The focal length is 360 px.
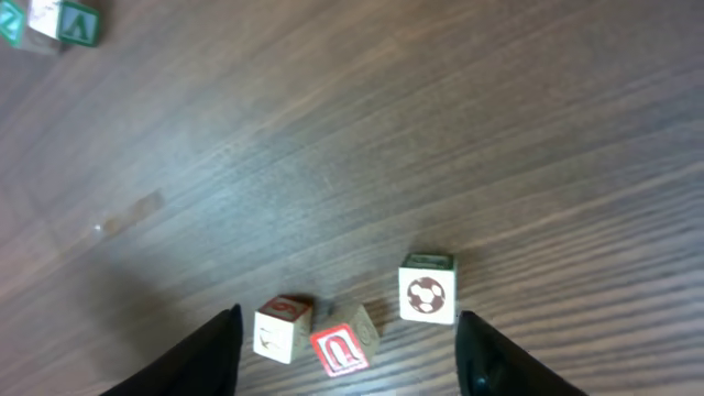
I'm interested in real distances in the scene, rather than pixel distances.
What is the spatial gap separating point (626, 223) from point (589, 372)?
86 millimetres

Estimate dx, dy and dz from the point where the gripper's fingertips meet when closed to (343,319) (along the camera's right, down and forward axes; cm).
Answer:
(-0.3, 4.1, 12.6)

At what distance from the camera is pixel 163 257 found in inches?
11.55

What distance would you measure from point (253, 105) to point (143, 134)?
0.347 feet

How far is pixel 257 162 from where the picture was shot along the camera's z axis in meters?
0.25

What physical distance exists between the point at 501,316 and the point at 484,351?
15.3 centimetres

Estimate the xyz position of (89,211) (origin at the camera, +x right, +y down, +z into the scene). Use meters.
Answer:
(-0.232, 0.013, 0.317)

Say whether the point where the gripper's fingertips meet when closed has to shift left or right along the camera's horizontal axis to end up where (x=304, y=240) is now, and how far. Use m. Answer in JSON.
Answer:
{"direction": "left", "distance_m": 0.030}

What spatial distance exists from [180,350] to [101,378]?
1.223 feet

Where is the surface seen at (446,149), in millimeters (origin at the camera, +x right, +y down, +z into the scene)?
(57, -28, 208)

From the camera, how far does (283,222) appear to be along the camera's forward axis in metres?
0.25

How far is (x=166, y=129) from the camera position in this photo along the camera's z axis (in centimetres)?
27.5

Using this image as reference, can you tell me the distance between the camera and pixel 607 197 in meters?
0.18

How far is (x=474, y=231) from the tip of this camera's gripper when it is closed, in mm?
137

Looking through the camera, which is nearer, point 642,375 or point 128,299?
point 642,375

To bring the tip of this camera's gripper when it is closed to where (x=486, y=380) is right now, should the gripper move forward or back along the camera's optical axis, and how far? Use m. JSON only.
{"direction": "back", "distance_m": 0.020}

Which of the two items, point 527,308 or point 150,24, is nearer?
point 527,308

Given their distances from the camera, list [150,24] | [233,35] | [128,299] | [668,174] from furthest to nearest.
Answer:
[128,299] > [150,24] > [233,35] > [668,174]

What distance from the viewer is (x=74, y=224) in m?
0.33

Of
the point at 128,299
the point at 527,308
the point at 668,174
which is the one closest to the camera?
the point at 668,174

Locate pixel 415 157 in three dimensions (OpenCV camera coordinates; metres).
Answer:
(0.040, -0.024, 0.215)

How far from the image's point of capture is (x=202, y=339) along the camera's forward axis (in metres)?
0.07

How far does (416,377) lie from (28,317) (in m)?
0.40

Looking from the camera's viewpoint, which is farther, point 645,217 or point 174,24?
point 174,24

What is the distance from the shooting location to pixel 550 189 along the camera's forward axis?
0.19m

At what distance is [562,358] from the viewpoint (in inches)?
7.94

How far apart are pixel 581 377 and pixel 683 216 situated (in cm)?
10.2
